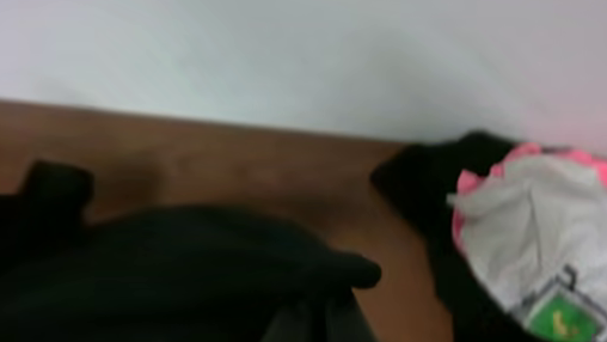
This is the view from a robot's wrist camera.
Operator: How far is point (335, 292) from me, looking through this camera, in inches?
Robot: That's 3.2 inches.
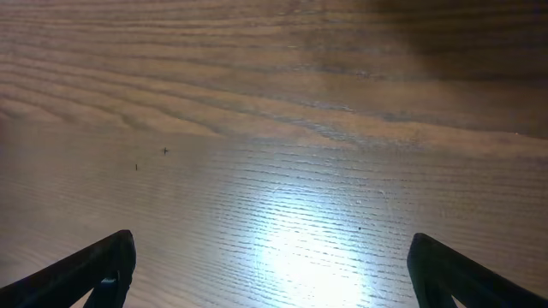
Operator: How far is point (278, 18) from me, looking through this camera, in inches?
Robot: That's 7.7 inches.
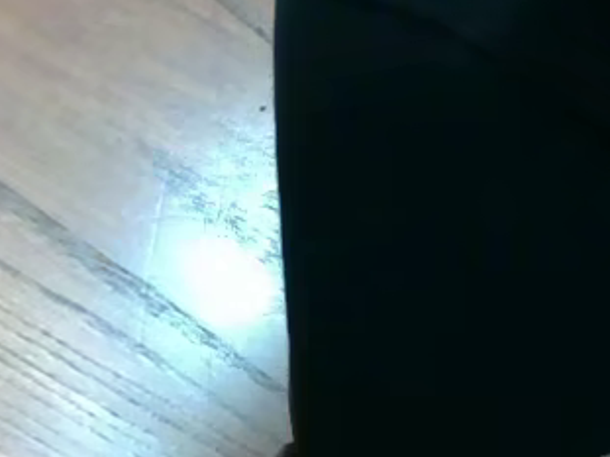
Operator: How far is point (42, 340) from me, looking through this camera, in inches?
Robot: That's 7.2 inches.
